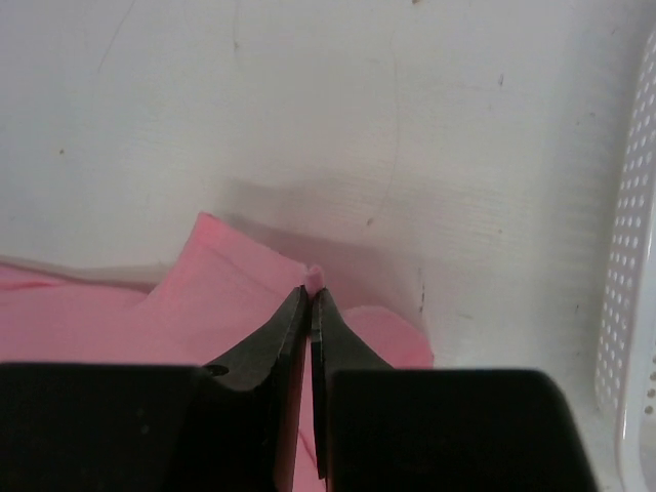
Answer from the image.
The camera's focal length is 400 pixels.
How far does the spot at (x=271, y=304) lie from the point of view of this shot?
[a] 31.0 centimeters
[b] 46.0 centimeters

[a]

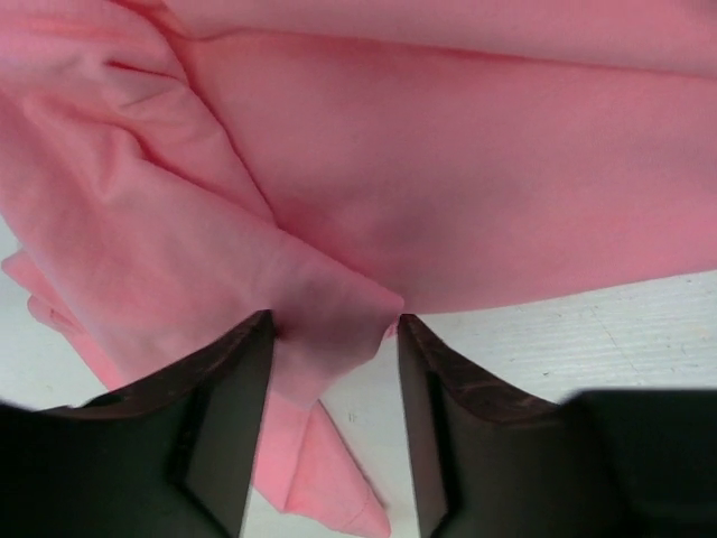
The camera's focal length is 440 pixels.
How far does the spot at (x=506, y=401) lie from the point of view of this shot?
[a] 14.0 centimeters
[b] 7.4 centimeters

[b]

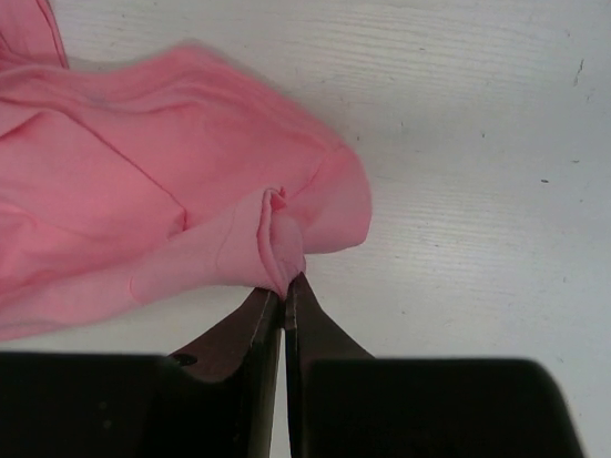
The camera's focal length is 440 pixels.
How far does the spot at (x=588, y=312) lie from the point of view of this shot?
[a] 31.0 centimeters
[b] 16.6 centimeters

[a]

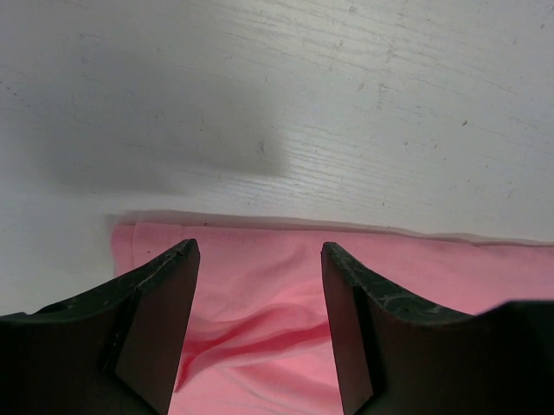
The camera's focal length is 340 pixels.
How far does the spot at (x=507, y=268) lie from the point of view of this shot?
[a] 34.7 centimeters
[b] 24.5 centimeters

[b]

